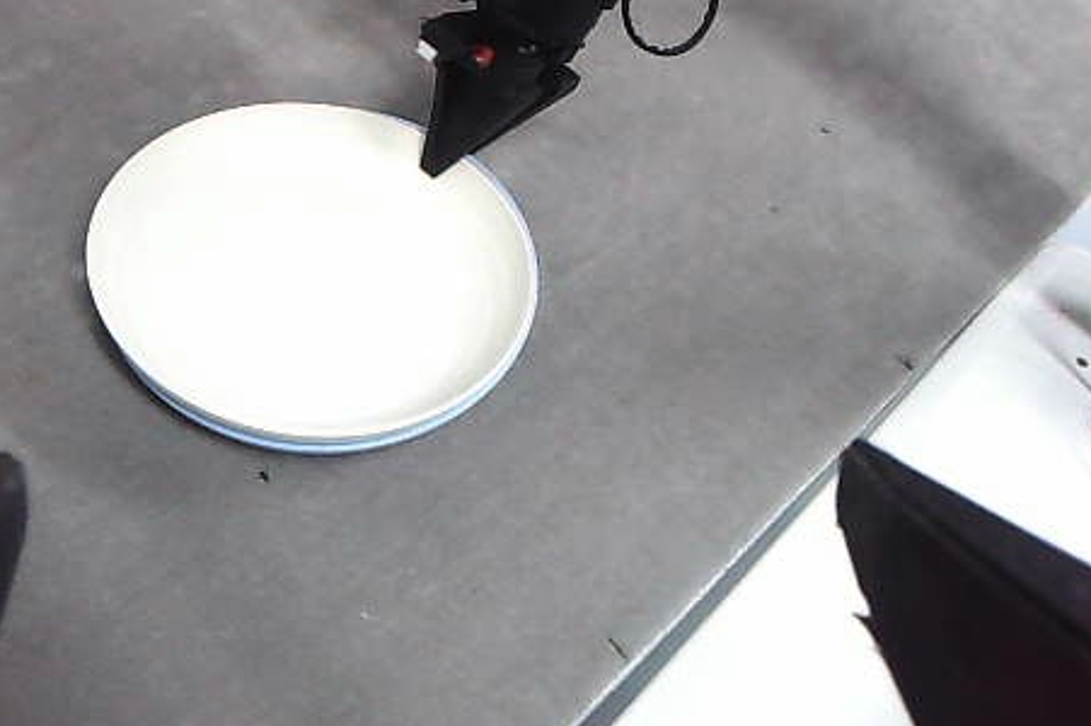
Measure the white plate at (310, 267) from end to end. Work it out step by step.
Real span ≈ 20.9 cm
Opposite edges: (85, 278), (538, 278)
Apparent span = 538 − 85 = 453 px
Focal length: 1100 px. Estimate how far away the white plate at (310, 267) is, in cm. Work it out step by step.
Distance from the camera = focal length × real span ÷ apparent span = 1100 × 20.9 ÷ 453 = 50.8 cm
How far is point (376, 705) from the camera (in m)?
0.41
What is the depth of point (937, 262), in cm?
60.0
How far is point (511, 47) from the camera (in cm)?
53.0
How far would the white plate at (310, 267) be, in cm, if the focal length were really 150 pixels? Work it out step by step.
Distance from the camera = focal length × real span ÷ apparent span = 150 × 20.9 ÷ 453 = 6.9 cm
